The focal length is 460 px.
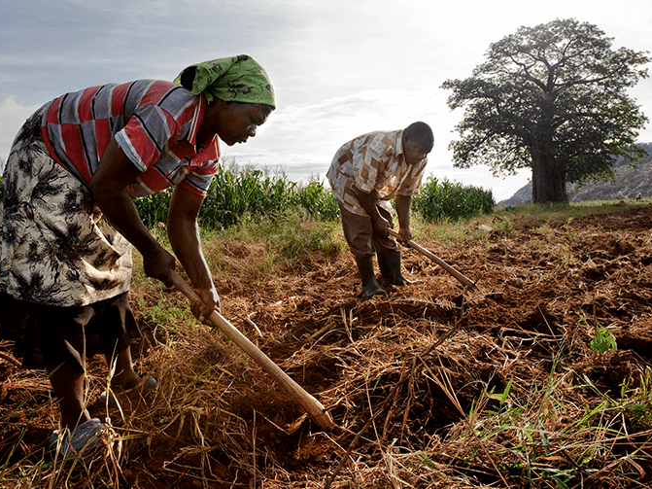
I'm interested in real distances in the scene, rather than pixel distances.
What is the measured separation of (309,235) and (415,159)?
240cm

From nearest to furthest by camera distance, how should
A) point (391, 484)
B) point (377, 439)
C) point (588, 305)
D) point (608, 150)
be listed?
1. point (391, 484)
2. point (377, 439)
3. point (588, 305)
4. point (608, 150)

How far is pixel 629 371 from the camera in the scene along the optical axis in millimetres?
1865

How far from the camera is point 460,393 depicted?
6.12 feet

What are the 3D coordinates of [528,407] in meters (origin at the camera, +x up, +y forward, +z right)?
(-0.60, 1.71, 0.74)

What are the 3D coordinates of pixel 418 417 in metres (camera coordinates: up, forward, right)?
(-0.67, 1.78, 0.35)

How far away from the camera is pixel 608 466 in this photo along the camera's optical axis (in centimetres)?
139

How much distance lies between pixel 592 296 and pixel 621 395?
1.39 metres

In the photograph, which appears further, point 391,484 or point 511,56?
point 511,56

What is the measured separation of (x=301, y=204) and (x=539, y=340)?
641cm

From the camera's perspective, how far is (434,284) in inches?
147

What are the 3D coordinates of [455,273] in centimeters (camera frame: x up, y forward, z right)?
(-23, 363, 101)

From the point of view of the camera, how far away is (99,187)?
4.44 ft

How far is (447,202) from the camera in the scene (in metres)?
12.8

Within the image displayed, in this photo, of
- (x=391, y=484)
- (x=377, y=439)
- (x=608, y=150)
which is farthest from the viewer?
(x=608, y=150)

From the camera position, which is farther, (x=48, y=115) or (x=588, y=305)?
(x=588, y=305)

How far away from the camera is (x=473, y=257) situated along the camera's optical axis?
498 cm

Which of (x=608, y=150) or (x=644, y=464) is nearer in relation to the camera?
(x=644, y=464)

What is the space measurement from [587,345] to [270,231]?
15.0 feet

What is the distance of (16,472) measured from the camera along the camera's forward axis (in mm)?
1581

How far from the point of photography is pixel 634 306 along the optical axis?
280cm

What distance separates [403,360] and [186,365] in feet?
3.25

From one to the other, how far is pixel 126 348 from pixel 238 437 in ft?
2.08
